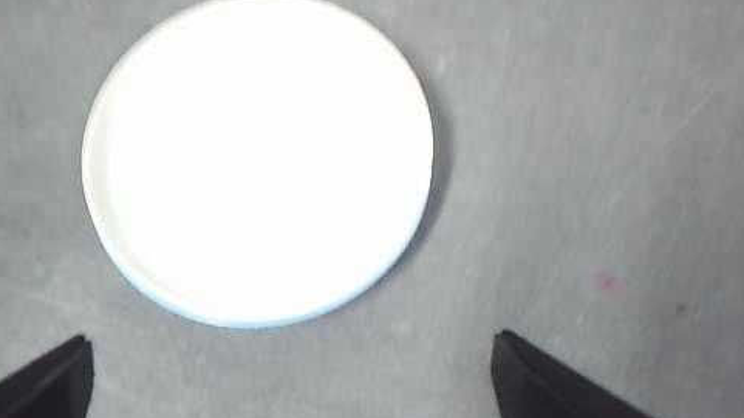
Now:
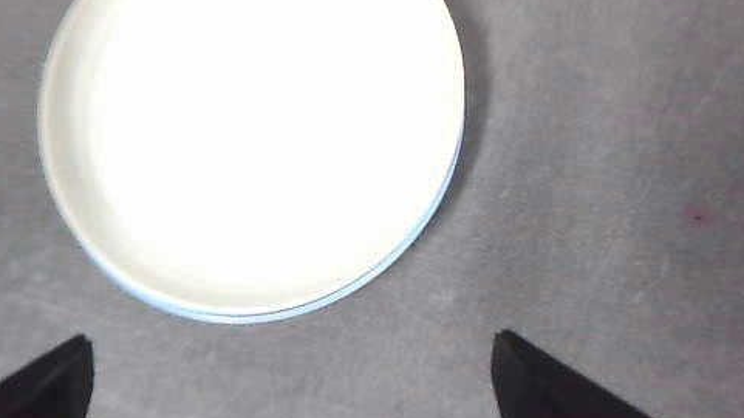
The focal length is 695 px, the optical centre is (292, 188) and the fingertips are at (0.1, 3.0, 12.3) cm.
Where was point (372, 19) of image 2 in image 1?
[362, 98]
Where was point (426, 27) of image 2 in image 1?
[406, 109]
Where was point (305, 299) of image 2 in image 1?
[288, 315]
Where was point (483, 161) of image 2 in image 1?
[441, 223]
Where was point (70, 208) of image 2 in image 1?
[98, 218]
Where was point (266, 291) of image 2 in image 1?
[254, 307]
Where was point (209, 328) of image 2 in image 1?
[203, 332]
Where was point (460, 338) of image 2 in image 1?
[412, 360]
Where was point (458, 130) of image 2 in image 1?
[424, 192]
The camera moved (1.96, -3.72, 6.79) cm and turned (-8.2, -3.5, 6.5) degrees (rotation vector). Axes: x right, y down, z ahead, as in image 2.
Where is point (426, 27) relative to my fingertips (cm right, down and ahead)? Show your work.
Match in image 1: (406, 109)
Lens distortion: small
Without the rotation = (406, 109) rotated by (8.2, 3.5, -6.5) degrees = (438, -11)
Disparity in y = -11 - 27 = -38 px
Pixels from centre = -11 - 188 = -199 px
Depth = (focal length * move down - pixels from centre * move ahead) / disparity = (695 * (-3.72) - (-199) * 6.79) / (-38) = (-2585.4 - (-1351.21)) / (-38) = -1234.19 / (-38) = 32.5 cm
Right of the camera = (x - centre x) * depth / focal length = (426 - 292) * 32.5 / 695 = 6.3 cm
Down from the camera = (y - centre y) * depth / focal length = (27 - 188) * 32.5 / 695 = -7.5 cm
From the fingertips = (right, down, depth) - fingertips = (6.3, -7.5, 32.5) - (0.1, 3.0, 12.3) = (6.2, -10.5, 20.2) cm
Would closing now pinch that exact spot? no
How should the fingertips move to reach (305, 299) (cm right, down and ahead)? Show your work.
Match in image 1: (288, 315)
Lens distortion: small
Without the rotation = (288, 315) rotated by (8.2, 3.5, -6.5) degrees = (339, 212)
Disparity in y = 212 - 299 = -87 px
Pixels from centre = 212 - 188 = 24 px
Depth = (focal length * move down - pixels from centre * move ahead) / disparity = (695 * (-3.72) - 24 * 6.79) / (-87) = (-2585.4 - 162.96) / (-87) = -2748.36 / (-87) = 31.6 cm
Right of the camera = (x - centre x) * depth / focal length = (305 - 292) * 31.6 / 695 = 0.6 cm
Down from the camera = (y - centre y) * depth / focal length = (299 - 188) * 31.6 / 695 = 5.0 cm
From the fingertips = (right, down, depth) - fingertips = (0.6, 5.0, 31.6) - (0.1, 3.0, 12.3) = (0.5, 2.0, 19.3) cm
Would closing now pinch that exact spot? no
